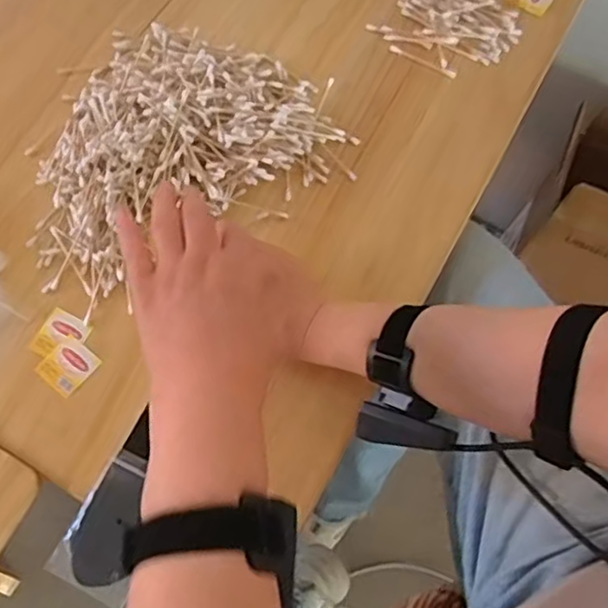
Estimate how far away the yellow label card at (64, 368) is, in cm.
54.8
